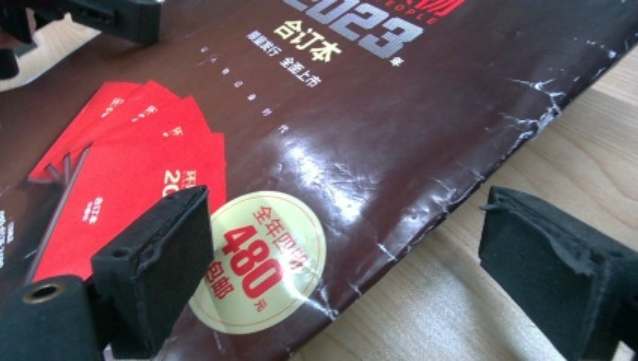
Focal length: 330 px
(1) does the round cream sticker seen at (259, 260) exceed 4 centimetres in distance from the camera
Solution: Yes
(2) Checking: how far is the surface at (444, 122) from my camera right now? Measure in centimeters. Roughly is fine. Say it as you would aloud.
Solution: Eleven centimetres
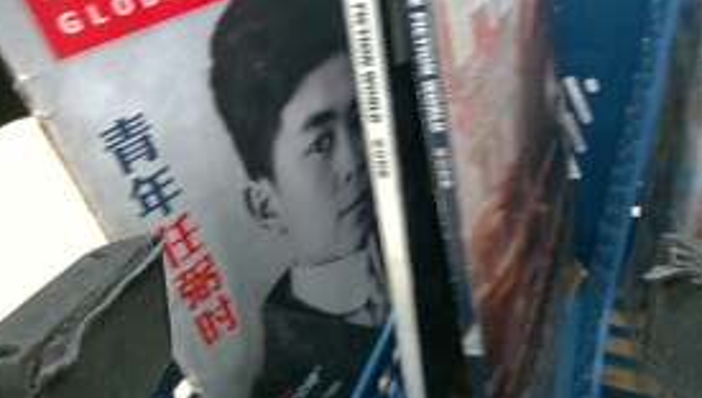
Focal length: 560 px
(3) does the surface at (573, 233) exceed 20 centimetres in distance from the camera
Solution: Yes
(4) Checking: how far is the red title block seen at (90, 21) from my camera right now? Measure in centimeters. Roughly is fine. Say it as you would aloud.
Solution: Eighteen centimetres
